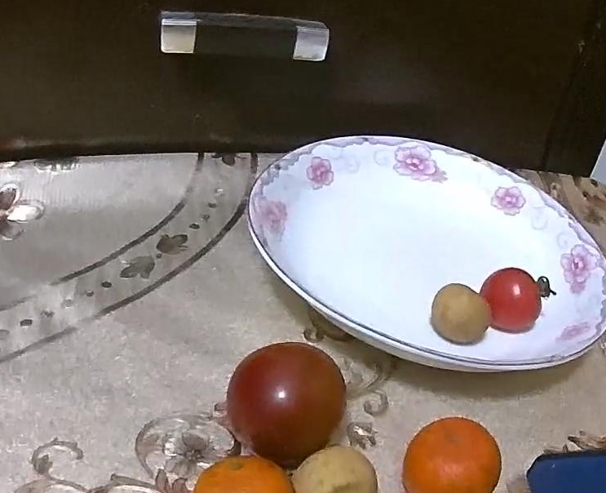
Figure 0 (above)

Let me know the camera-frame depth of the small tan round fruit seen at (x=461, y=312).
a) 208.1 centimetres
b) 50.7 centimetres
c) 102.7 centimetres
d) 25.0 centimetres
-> d) 25.0 centimetres
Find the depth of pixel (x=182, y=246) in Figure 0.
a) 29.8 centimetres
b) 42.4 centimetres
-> a) 29.8 centimetres
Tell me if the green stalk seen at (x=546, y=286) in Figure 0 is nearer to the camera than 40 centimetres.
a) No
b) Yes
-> b) Yes
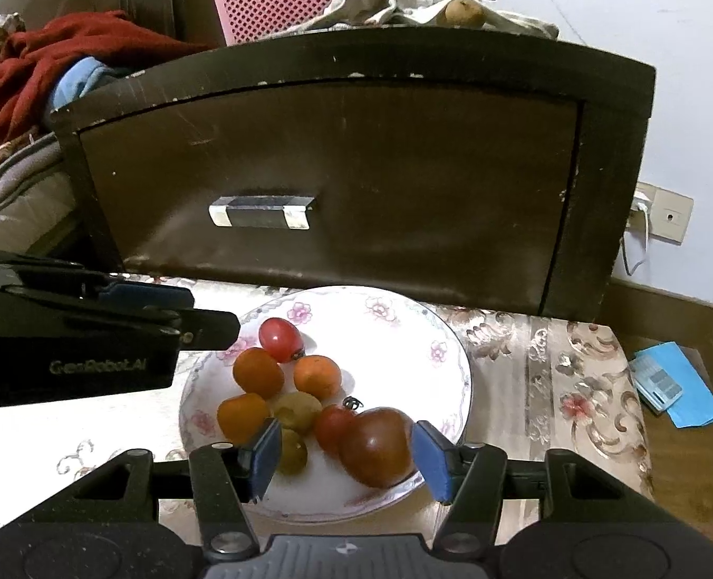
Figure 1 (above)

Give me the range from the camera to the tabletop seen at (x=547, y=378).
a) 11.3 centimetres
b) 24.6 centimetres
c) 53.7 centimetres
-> b) 24.6 centimetres
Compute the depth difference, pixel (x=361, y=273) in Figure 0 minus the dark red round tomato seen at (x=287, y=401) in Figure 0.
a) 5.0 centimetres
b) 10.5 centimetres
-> b) 10.5 centimetres
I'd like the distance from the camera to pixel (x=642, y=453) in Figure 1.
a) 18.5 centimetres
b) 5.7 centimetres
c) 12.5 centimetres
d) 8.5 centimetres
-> a) 18.5 centimetres
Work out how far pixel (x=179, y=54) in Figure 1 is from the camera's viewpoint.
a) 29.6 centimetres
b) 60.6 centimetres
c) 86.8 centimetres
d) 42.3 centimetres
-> d) 42.3 centimetres
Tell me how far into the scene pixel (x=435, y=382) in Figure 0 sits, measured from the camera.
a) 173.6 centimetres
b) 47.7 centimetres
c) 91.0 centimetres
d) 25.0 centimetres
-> d) 25.0 centimetres
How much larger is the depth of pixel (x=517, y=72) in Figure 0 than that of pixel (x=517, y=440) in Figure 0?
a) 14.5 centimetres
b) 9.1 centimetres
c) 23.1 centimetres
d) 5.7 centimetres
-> a) 14.5 centimetres
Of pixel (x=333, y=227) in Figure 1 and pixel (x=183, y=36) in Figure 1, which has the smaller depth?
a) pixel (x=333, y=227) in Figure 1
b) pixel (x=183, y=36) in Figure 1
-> a) pixel (x=333, y=227) in Figure 1
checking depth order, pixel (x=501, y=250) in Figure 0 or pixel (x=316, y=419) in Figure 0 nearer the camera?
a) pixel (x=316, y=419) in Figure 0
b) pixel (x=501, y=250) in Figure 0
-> a) pixel (x=316, y=419) in Figure 0
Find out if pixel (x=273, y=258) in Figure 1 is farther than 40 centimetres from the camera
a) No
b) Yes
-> a) No
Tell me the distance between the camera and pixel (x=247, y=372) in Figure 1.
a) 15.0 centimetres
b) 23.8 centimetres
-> b) 23.8 centimetres
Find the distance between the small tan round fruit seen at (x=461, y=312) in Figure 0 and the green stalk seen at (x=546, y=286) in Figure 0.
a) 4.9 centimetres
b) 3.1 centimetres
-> a) 4.9 centimetres
